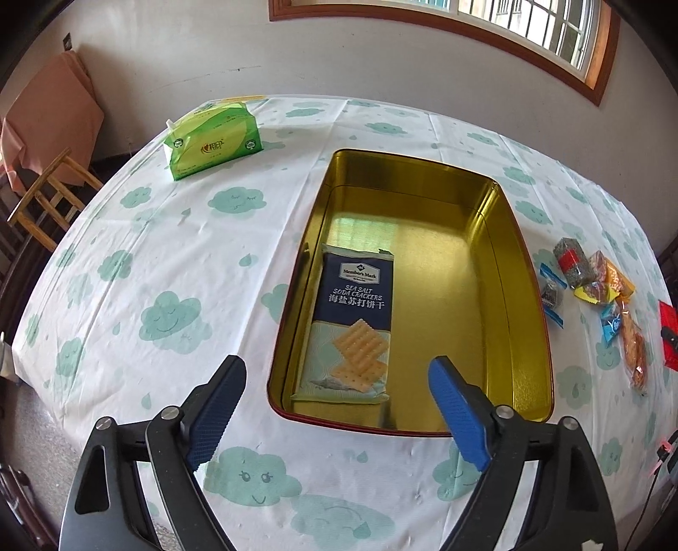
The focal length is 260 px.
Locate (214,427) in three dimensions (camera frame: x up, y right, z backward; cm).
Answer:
(-4.6, -4.0, -7.0)

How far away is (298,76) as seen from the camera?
0.890 meters

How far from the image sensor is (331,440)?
14.9cm

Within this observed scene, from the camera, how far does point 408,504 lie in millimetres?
124

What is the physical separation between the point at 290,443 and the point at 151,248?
23.9 cm

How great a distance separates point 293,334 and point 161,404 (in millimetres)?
123

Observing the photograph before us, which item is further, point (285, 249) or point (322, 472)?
point (285, 249)

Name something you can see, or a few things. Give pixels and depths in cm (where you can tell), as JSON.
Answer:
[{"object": "gold tin box", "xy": [529, 296], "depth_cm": 16.1}, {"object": "wooden chair", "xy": [58, 193]}, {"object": "green tissue pack", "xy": [211, 140], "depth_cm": 27.1}, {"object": "navy soda cracker pack", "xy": [354, 321], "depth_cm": 17.3}]

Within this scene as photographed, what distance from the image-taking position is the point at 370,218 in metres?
0.251

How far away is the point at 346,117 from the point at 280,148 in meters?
0.152

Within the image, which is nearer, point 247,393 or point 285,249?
point 247,393

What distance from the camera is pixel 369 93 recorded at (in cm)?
90.8

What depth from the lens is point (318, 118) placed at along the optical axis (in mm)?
381

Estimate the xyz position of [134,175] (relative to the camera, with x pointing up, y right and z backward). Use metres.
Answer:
(0.191, -0.344, -0.313)

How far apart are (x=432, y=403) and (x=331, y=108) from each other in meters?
0.492

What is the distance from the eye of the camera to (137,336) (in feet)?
0.586

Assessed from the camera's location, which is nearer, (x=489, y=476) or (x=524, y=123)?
(x=489, y=476)

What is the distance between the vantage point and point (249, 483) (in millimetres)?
130
